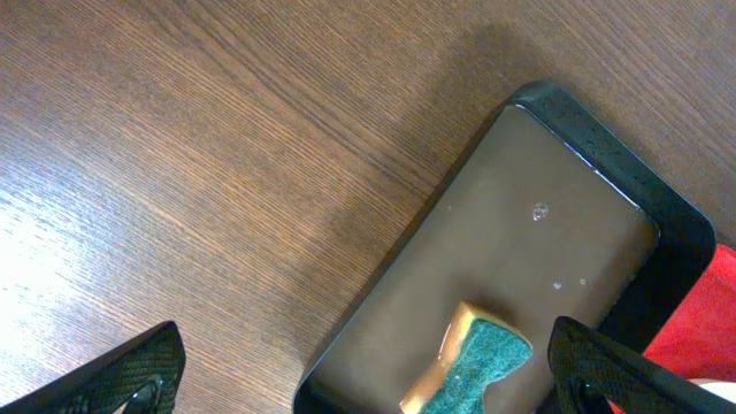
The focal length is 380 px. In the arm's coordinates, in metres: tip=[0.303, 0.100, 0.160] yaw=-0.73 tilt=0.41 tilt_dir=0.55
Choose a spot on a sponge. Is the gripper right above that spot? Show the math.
Sponge: at (487, 349)
Where the gripper would land: (337, 239)
Offset right in the image ≈ 0.100 m
Offset up in the image ≈ -0.071 m
Image right, in the arm's axes = (cos(yaw), sin(yaw)) = (cos(-0.73), sin(-0.73)) = (0.745, -0.667)
Image up, in the arm's axes = (-sin(yaw), cos(yaw)) = (0.667, 0.745)
Move = offset right × image right + offset up × image up = 0.100 × (0.745, -0.667) + (-0.071) × (0.667, 0.745) = (0.027, -0.120) m
Target = tip + move = (0.303, 0.100) + (0.027, -0.120) = (0.330, -0.020) m
Length of the move = √(0.027² + (-0.120)²) = 0.123 m
Lined up (within 0.02 m)? 0.123 ≥ 0.02, so no
